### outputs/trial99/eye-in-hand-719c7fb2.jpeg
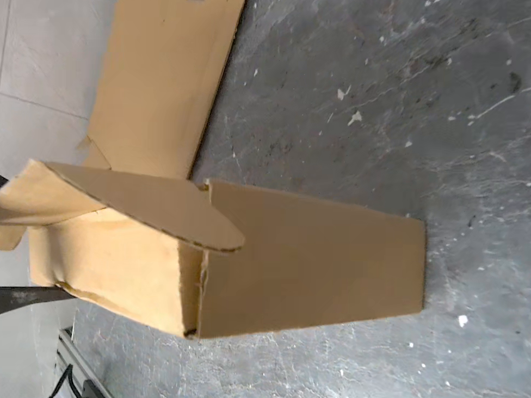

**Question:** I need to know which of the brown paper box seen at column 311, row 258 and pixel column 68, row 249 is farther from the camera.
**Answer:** The more distant is pixel column 68, row 249.

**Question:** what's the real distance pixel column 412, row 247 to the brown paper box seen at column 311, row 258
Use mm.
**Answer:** Straight line: 89 mm.

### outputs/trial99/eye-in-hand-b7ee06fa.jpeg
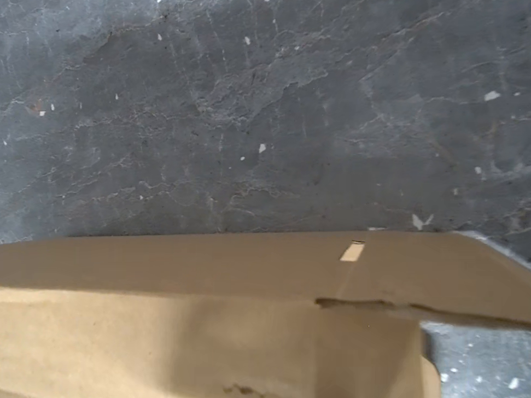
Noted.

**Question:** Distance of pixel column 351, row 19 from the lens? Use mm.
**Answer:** About 240 mm.

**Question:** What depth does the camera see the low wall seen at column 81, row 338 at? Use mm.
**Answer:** The depth is 111 mm.

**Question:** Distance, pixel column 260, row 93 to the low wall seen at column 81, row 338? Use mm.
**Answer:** Just about 194 mm.

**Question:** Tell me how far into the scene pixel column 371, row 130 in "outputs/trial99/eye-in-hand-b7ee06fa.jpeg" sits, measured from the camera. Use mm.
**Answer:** The camera is 240 mm from pixel column 371, row 130 in "outputs/trial99/eye-in-hand-b7ee06fa.jpeg".

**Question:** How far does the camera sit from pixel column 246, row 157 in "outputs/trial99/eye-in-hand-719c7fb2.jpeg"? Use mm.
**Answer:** Roughly 364 mm from the viewpoint.

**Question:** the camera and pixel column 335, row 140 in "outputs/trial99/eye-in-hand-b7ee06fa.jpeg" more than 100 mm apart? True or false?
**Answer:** True.

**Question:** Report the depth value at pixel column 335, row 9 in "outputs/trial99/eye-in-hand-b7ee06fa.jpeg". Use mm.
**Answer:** I'd estimate 242 mm.

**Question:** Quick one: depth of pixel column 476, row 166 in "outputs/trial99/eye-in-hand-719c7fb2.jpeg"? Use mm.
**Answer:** It's about 219 mm away.

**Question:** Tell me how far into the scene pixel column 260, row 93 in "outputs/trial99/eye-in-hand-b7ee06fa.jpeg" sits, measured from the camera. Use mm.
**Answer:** About 262 mm.

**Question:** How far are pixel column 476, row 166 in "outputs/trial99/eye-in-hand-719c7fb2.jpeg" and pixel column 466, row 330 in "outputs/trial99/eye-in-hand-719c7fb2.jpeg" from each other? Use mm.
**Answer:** roughly 84 mm

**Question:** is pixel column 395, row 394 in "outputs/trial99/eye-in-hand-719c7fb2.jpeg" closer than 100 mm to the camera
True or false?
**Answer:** False.

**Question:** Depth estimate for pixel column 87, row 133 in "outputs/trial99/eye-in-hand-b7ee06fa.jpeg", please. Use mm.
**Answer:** That's 314 mm.

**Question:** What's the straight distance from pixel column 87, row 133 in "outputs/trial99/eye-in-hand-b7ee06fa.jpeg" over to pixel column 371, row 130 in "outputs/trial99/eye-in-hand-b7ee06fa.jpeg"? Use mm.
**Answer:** The distance is about 233 mm.

